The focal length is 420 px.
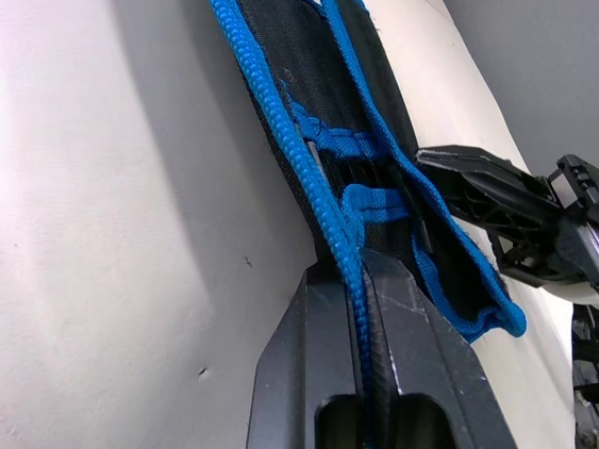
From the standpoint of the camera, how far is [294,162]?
0.282 feet

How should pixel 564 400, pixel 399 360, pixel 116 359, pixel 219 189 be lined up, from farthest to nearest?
pixel 564 400, pixel 219 189, pixel 116 359, pixel 399 360

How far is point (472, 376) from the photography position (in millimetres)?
61

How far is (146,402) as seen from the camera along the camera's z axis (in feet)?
0.274

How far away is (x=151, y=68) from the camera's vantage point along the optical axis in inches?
4.77

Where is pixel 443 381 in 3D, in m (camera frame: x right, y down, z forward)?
(0.021, 0.022, 0.059)

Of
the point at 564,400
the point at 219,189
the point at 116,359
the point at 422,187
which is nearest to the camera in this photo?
the point at 116,359

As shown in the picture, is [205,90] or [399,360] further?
[205,90]

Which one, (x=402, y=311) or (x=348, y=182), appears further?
(x=348, y=182)

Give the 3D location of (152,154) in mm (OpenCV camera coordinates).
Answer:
(-38, -18, 109)

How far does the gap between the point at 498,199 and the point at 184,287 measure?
0.462 feet

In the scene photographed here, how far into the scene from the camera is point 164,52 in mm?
127

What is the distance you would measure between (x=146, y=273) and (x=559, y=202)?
0.608ft

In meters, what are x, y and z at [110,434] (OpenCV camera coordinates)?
(-0.035, 0.039, 0.077)

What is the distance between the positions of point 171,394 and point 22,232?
0.044 m

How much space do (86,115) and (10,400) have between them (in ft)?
0.208

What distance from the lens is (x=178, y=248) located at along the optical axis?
0.103 m

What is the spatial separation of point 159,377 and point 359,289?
4.6 cm

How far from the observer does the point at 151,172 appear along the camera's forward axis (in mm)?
106

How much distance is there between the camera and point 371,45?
21.0 cm

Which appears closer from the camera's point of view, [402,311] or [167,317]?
[402,311]

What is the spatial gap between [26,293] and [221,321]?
0.137 ft

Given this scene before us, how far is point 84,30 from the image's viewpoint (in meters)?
0.111
